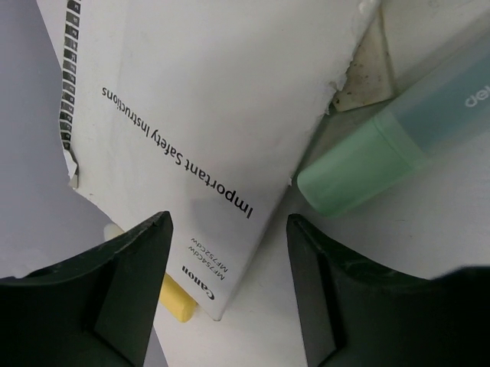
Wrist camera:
<question>how far is the hand from the white Canon leaflet seen at (214, 99) at the finger tips
It may not be in the frame, in which case answer n/a.</question>
<answer>6.3cm.</answer>
<question>How far is the pale green marker seen at (383, 153) displaced sideways from the gripper fingers? It may not be in the frame, in which case answer n/a.</question>
<answer>Right 5.4cm.</answer>
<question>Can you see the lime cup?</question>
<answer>No.</answer>
